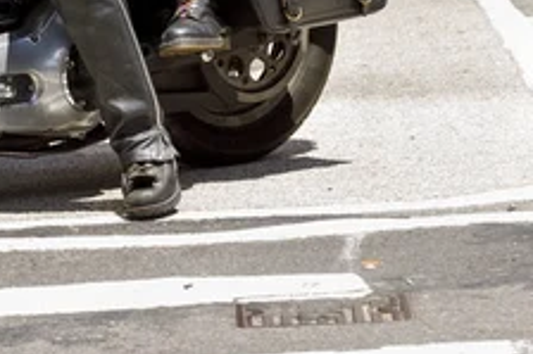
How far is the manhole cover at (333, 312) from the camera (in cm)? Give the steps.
Opposite edges: (235, 319), (411, 305)
Actual size ~ 36.2 cm
Apparent size = sqrt((411 - 235)**2 + (319 - 305)**2) = 177 px
Focal length ~ 3100 px
Depth = focal length * actual size / apparent size = 3100 * 36.2 / 177 = 634.0 cm
